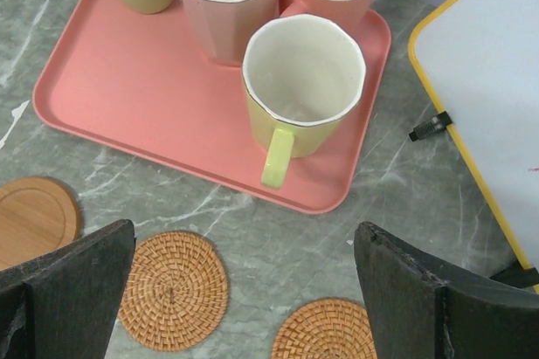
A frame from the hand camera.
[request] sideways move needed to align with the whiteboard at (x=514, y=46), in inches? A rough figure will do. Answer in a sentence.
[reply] The arm's lateral step to align the jaws with the whiteboard at (x=514, y=46) is 8 in right.
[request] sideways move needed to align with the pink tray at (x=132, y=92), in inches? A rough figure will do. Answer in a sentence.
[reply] The arm's lateral step to align the jaws with the pink tray at (x=132, y=92) is 5 in left.
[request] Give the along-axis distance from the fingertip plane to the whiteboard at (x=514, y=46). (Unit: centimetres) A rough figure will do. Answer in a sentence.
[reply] In the gripper's forward direction, the gap from the tips to the whiteboard at (x=514, y=46) measures 19 cm.
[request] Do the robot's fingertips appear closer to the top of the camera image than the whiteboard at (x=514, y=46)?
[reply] No.
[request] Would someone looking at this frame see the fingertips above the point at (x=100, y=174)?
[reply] No.
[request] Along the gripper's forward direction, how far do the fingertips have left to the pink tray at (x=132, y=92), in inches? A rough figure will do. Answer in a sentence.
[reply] Projected onto the approach axis, the distance from the fingertips to the pink tray at (x=132, y=92) comes to 9 in.
